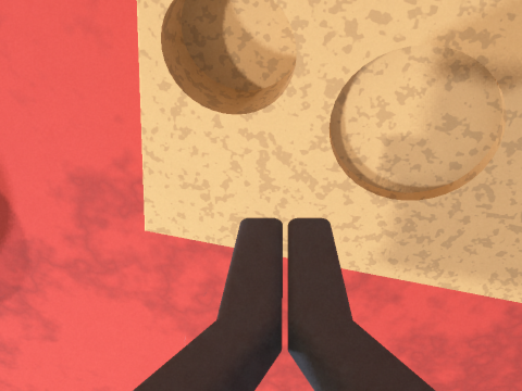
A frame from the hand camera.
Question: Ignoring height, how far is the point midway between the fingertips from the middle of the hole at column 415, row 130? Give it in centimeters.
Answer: 2.9 cm

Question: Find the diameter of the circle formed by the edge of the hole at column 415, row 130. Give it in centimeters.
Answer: 4.2 cm

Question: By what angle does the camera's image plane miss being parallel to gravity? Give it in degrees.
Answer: 54 deg

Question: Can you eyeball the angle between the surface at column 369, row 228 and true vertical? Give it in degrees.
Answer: 90 deg

